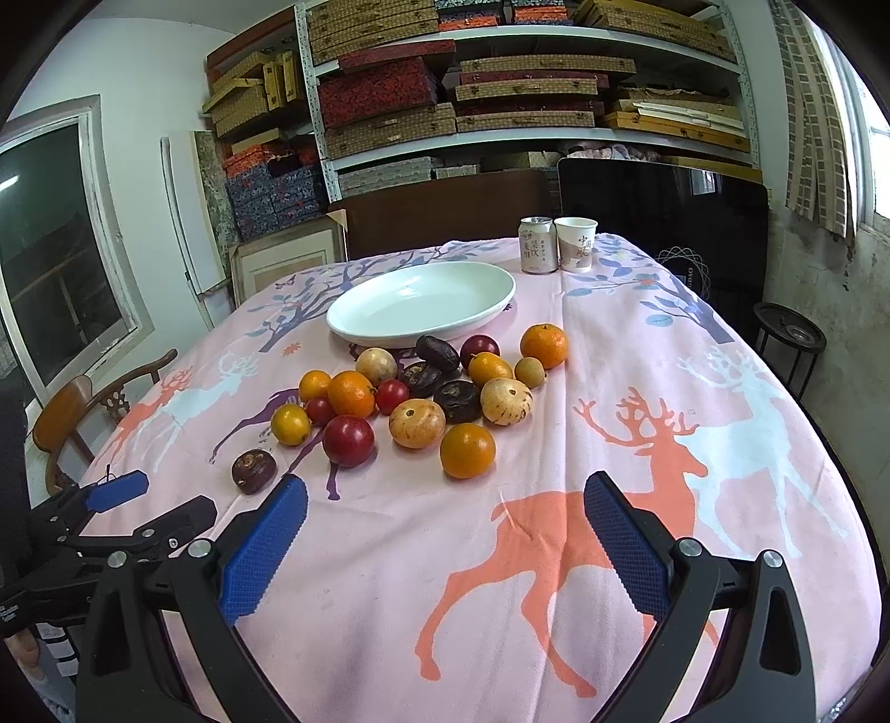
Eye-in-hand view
the pale round fruit at pixel <505, 397> breadth - 39mm
nearer item, the pale round fruit at pixel <505, 397> vs the white plate - The pale round fruit
